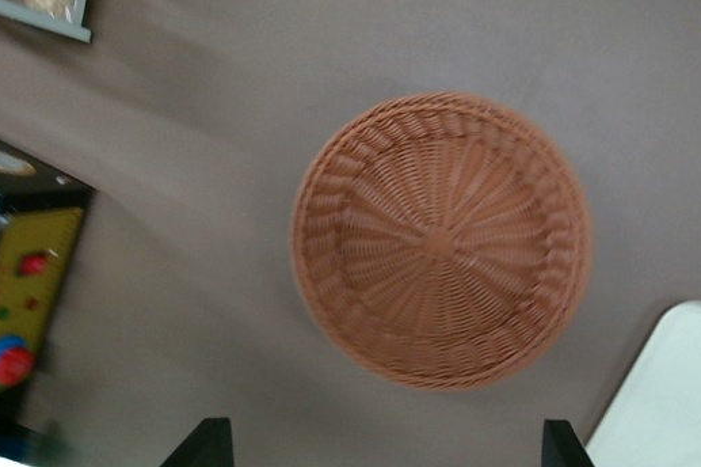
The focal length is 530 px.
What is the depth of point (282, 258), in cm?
58.8
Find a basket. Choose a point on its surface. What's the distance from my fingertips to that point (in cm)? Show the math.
Where the fingertips would meet: pixel (391, 425), depth ≈ 16.3 cm
Basket: pixel (444, 236), depth ≈ 54.8 cm
Forward = object depth − fingertip depth = 54.8 − 16.3 = 38.5 cm
Right of the fingertips ≈ 2.6 cm
Down from the fingertips ≈ -7.3 cm
Total distance = √(forward² + right² + down²) = √(38.5² + 2.6² + (-7.3)²) = 39.3 cm
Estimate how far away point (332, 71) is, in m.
0.55
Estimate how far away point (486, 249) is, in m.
0.55
